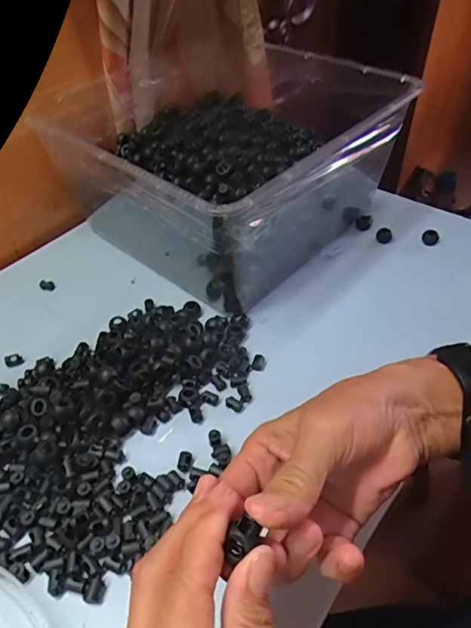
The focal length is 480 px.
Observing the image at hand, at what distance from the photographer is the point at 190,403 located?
39.7 cm

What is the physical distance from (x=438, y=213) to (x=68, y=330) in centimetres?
44.2

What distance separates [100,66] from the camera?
0.554 metres

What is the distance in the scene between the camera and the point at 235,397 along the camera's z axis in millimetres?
405

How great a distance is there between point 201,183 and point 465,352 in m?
0.322

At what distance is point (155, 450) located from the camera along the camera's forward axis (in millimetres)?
371

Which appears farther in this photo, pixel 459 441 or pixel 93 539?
pixel 93 539

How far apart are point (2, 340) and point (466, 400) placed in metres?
0.402

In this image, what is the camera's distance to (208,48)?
652 millimetres

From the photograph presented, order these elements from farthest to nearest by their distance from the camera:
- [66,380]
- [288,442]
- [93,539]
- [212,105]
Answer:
[212,105] → [66,380] → [93,539] → [288,442]

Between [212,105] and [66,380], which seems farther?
[212,105]

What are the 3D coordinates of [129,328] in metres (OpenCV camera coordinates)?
(-0.102, 0.014, 0.459)

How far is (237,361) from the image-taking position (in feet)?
1.397

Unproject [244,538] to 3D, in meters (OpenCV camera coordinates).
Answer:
(0.004, 0.096, 0.204)

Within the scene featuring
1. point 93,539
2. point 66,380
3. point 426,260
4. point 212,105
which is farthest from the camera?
point 212,105

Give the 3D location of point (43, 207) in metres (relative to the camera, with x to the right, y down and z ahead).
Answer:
(-0.234, -0.129, 0.581)

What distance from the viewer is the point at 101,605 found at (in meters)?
0.294

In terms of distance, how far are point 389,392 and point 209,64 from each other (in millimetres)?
577

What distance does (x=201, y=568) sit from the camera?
0.626 ft

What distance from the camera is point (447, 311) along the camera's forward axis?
528 mm

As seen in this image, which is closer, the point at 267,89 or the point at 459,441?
the point at 459,441

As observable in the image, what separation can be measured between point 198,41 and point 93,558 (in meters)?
0.626

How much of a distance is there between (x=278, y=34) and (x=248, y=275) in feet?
3.272
